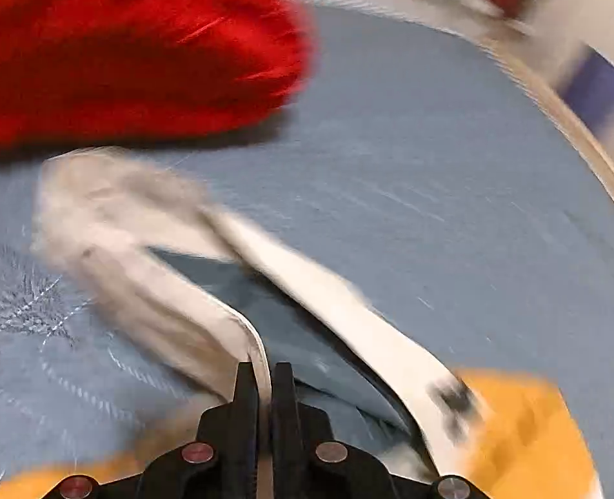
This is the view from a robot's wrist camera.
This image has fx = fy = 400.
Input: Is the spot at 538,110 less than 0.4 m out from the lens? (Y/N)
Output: N
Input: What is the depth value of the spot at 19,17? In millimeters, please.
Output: Estimated at 189 mm.
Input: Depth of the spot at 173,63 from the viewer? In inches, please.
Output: Around 11.3 in.
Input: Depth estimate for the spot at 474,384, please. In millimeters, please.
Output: I'd estimate 308 mm.
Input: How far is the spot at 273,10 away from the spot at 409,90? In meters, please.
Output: Around 0.390 m, point to point.
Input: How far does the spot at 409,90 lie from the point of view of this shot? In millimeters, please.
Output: It's roughly 624 mm from the lens.
